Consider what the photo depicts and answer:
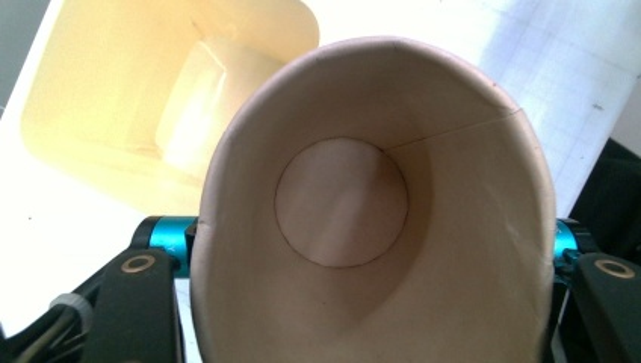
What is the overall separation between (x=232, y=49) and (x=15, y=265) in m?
0.328

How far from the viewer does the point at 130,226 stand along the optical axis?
0.343m

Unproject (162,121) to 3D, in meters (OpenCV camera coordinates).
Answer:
(-0.163, -0.062, 0.337)

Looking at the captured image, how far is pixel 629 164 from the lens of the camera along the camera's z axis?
1.448 ft

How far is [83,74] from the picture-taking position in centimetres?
22.5

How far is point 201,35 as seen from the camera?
0.332m

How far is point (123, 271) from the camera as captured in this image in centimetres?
6.3

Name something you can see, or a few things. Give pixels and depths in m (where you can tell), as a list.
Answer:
- cup [342,204]
- tub [105,91]: 0.251 m

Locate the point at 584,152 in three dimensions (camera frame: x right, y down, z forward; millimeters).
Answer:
(264, -30, 326)

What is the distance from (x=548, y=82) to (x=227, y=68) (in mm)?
322

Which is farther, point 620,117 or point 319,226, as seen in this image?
point 620,117

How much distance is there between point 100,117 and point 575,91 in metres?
0.434

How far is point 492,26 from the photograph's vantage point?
325 mm

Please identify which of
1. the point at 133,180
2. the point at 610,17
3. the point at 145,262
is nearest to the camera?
the point at 145,262

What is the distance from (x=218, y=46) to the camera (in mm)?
334

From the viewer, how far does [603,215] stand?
16.99 inches

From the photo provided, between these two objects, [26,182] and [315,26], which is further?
[26,182]

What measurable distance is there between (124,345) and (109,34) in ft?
0.840
